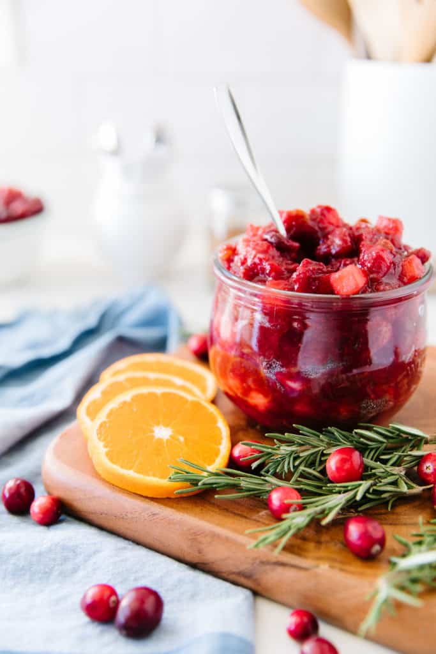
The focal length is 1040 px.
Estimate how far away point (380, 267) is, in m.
0.506
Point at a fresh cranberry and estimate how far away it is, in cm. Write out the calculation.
Position in the image: (139, 612)
Edge pixels: (123, 635), (155, 591)
Size in the image = √((155 − 123)² + (635 − 591)²) = 54 px
Real size ≈ 2.3 cm
Depth = focal length × real size / size in the image = 1040 × 2.3 / 54 = 44.3 cm
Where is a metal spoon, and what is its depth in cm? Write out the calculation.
Position in the image: (245, 151)
Edge pixels: (216, 86), (281, 235)
Size in the image = √((281 − 216)² + (235 − 86)²) = 163 px
Real size ≈ 8.5 cm
Depth = focal length × real size / size in the image = 1040 × 8.5 / 163 = 54.2 cm
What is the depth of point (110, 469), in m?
0.503
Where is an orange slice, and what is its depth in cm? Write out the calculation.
Position in the image: (156, 439)
Edge pixels: (89, 449), (227, 427)
Size in the image = √((227 − 89)² + (449 − 427)²) = 140 px
Real size ≈ 7.0 cm
Depth = focal length × real size / size in the image = 1040 × 7.0 / 140 = 52.0 cm
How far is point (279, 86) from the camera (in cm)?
86.9
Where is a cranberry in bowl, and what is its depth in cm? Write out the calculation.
Position in the image: (319, 320)
Edge pixels: (213, 370), (431, 267)
Size in the image = √((431 − 213)² + (370 − 267)²) = 241 px
Real size ≈ 11.9 cm
Depth = focal length × real size / size in the image = 1040 × 11.9 / 241 = 51.4 cm
